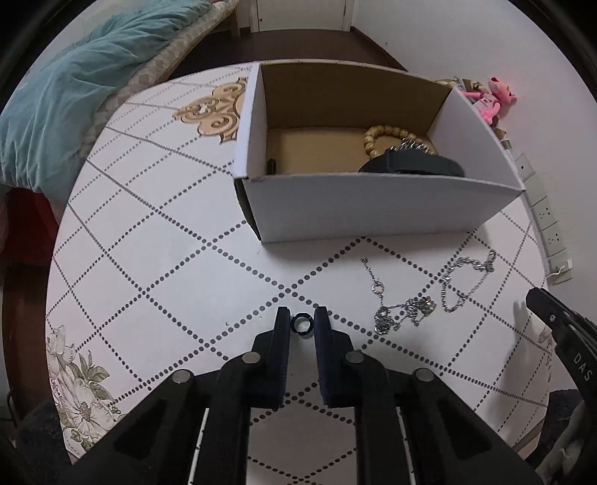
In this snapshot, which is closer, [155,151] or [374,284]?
[374,284]

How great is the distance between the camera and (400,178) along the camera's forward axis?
0.291 feet

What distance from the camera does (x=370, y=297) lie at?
0.465 ft

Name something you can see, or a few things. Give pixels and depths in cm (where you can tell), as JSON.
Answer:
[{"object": "thin pendant necklace", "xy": [395, 309]}, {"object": "dark band", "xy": [414, 165]}, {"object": "black ring", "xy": [302, 324]}, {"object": "patterned table", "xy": [168, 269], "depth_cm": 14.4}, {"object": "heavier silver chain", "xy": [463, 280]}, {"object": "wooden bead bracelet", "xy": [389, 131]}]

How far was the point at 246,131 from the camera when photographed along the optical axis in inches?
3.73

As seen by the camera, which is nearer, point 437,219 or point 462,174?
point 462,174

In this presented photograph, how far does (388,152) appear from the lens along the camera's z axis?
0.126 meters

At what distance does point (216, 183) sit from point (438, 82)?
0.218 meters

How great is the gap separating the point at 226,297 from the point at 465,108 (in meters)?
0.244

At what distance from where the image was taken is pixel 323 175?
8.6 cm

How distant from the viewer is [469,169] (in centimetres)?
14.8

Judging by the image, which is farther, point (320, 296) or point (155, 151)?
point (155, 151)

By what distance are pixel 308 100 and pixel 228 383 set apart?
0.657ft

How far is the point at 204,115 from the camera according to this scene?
0.202m

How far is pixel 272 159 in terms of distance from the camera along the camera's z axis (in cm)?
16.6

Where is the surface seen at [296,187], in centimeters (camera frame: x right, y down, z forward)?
(-0.2, -2.7, 9.3)

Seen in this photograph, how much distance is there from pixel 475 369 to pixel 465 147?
18.4cm

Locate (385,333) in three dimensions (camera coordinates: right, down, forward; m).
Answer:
(0.055, 0.051, 0.133)
